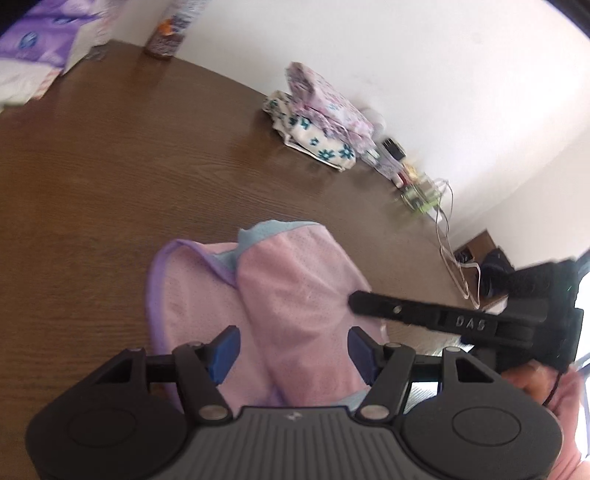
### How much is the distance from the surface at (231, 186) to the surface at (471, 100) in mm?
897mm.

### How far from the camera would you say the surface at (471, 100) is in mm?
649mm.

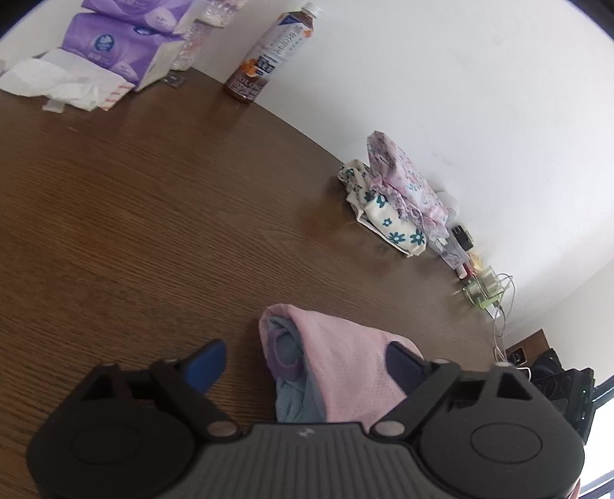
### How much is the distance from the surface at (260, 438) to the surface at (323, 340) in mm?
114mm.

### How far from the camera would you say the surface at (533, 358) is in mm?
1066mm.

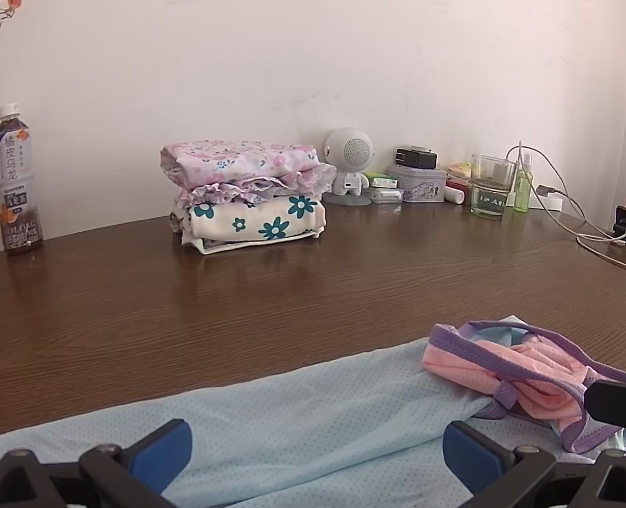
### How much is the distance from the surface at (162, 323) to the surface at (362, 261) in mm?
220mm.

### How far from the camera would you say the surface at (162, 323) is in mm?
289mm.

